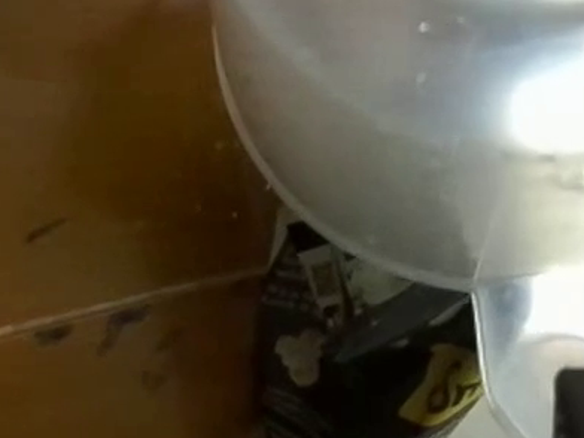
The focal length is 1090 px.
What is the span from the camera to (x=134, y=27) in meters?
0.272

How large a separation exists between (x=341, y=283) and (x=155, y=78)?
9.1cm

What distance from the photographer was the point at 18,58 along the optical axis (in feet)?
0.821

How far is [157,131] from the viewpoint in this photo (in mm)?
295

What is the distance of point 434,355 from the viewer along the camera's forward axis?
0.344m

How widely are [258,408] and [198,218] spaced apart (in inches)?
3.95

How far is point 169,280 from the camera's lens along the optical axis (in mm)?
326

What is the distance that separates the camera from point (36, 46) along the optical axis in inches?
9.97

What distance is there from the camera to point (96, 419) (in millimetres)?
329

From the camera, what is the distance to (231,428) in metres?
0.390

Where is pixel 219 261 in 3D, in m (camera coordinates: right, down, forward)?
(-0.021, 0.013, 0.341)

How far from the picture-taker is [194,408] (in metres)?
0.366

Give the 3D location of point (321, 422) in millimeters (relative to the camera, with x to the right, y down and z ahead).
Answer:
(10, 69, 368)

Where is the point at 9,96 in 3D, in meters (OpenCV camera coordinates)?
(-0.061, -0.026, 0.253)

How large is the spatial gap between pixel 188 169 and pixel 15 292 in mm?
58
